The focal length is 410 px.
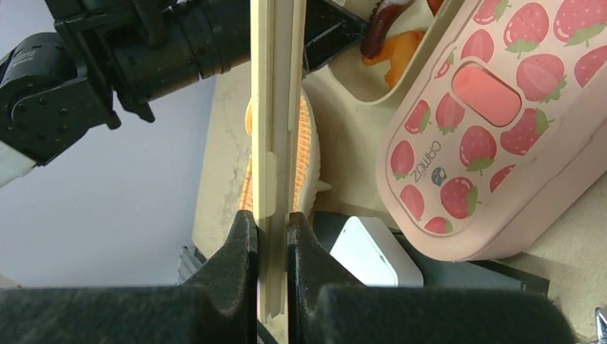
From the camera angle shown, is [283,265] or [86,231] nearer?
[283,265]

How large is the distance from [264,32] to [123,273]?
2.678 ft

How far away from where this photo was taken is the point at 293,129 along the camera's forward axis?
10.4 centimetres

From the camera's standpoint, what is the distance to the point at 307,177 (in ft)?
1.14

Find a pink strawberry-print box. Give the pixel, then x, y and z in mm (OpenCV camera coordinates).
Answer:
(525,92), at (105, -37, 199)

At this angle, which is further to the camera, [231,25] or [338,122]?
[338,122]

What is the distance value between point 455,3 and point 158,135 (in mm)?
638

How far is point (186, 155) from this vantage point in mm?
811

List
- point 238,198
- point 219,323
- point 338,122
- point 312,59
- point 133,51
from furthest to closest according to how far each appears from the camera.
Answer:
point 238,198
point 338,122
point 312,59
point 133,51
point 219,323

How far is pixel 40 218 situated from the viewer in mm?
705

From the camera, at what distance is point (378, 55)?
0.34m

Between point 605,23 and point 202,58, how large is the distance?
0.22 m

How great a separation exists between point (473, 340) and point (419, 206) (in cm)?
22.4

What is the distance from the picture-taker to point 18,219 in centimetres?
68.9

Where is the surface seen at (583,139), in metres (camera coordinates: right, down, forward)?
(0.117, -0.014, 0.178)

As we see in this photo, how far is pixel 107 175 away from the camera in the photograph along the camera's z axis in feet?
2.45

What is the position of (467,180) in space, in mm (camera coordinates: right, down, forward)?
(86, 4, 222)

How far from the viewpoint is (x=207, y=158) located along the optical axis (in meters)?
0.78
